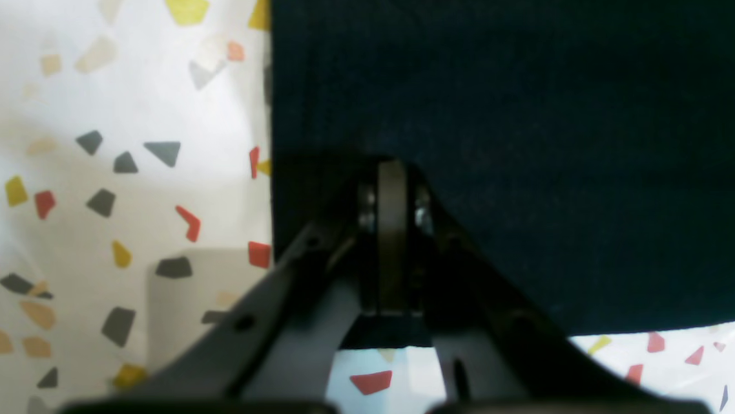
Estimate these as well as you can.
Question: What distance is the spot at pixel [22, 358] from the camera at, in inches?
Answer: It's 4.5 in away.

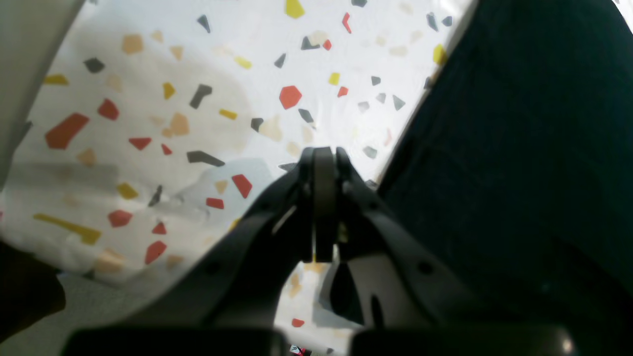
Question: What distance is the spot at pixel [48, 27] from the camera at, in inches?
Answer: It's 5.2 in away.

